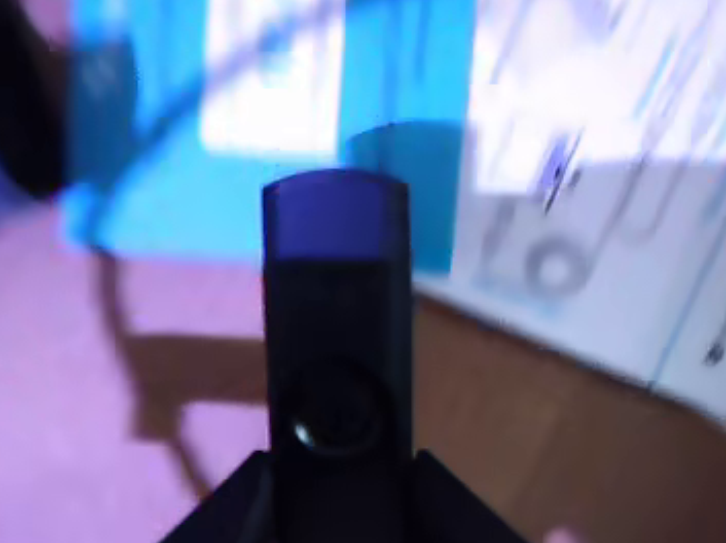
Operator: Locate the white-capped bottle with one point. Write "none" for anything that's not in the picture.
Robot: none
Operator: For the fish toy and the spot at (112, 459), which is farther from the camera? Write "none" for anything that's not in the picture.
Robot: none
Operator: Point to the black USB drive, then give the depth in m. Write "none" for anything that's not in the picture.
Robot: (338, 408), 0.118 metres
